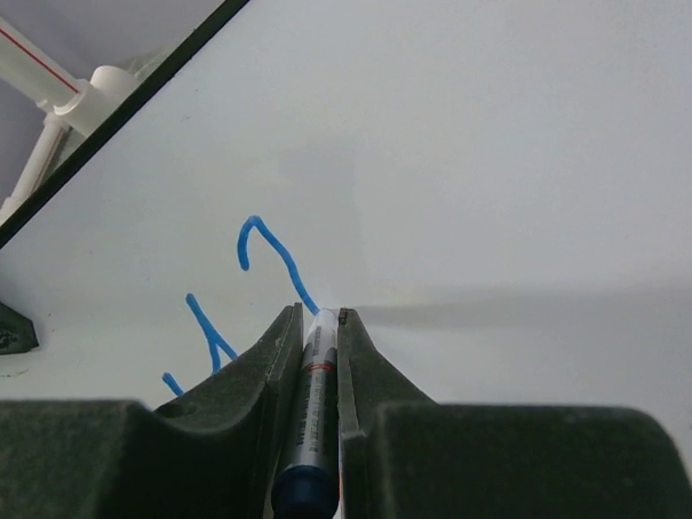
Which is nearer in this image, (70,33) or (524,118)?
(524,118)

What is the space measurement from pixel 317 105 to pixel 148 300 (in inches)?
3.96

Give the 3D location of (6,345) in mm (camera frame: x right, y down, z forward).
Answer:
(-132, 33, 189)

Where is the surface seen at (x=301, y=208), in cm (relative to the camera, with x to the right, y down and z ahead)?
(-1.7, -2.0, 19.1)

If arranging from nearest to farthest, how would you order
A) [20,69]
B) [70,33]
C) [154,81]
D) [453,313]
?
[154,81] < [453,313] < [20,69] < [70,33]

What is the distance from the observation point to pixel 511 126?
0.189 metres

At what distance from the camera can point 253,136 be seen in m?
0.185

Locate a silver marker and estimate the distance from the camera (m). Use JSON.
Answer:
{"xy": [315, 383], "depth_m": 0.104}

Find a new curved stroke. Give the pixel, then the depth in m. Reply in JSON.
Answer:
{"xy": [287, 256], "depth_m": 0.195}

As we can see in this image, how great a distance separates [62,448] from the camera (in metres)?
0.032

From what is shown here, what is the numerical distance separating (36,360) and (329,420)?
0.165 m

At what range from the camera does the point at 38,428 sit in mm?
33

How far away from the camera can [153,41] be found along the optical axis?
2.295 feet

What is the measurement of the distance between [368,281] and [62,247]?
12.0 cm

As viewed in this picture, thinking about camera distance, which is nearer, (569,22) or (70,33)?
(569,22)

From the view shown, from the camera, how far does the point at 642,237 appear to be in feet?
0.662

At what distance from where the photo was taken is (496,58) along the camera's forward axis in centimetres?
18.4

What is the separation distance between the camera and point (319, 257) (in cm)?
19.5

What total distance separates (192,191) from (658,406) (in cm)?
21.7
